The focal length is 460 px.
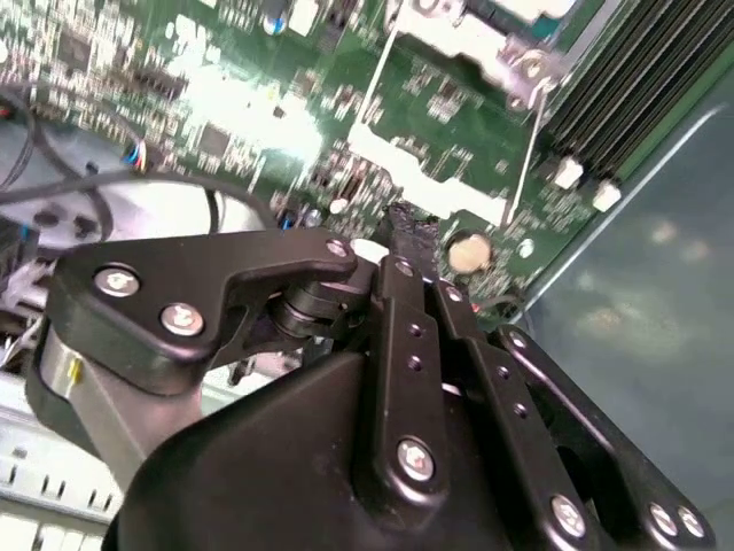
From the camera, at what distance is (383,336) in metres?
0.087

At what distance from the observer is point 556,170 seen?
0.180 m

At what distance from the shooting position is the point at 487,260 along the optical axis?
0.215 m

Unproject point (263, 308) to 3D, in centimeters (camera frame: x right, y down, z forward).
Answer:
(-2.4, 0.8, 10.8)

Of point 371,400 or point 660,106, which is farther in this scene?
point 660,106

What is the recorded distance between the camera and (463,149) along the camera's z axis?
19.1cm

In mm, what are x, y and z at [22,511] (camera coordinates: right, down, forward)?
(-145, 101, 191)

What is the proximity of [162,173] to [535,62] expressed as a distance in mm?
154

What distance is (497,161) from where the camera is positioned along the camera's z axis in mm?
193

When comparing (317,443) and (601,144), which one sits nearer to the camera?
(317,443)

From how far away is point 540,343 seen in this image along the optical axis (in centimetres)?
20.7

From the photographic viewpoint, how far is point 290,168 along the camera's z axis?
0.196 meters

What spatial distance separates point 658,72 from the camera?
0.171m

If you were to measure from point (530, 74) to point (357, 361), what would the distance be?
0.138m

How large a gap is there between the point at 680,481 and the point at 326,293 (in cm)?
11.6

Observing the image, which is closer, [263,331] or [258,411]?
[258,411]

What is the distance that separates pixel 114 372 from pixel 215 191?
140 millimetres

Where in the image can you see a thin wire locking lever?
(529, 153)
